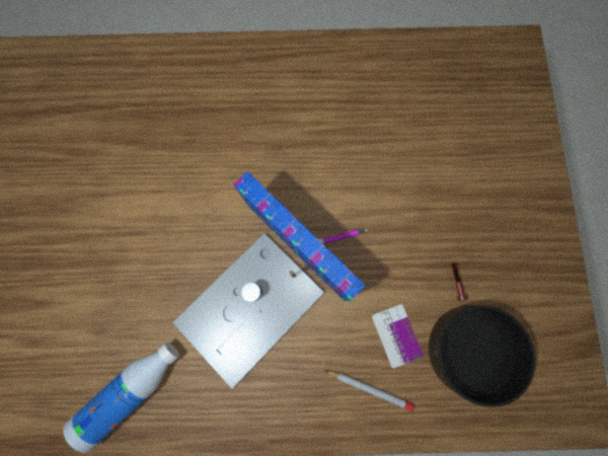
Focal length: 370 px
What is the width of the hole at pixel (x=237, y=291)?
About 1.4 cm.
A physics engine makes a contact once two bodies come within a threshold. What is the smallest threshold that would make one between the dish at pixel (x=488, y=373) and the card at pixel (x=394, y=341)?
About 0.9 cm.
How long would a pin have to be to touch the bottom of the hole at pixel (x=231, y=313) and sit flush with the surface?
About 0.5 cm.
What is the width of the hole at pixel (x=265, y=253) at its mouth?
About 1.8 cm.
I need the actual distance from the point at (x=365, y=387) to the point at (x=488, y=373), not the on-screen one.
About 19.2 cm.
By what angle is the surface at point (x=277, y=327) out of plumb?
About 90°.
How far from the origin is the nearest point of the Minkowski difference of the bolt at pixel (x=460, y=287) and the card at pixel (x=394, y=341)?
About 8.6 cm.
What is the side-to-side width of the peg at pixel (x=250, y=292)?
About 2.7 cm.
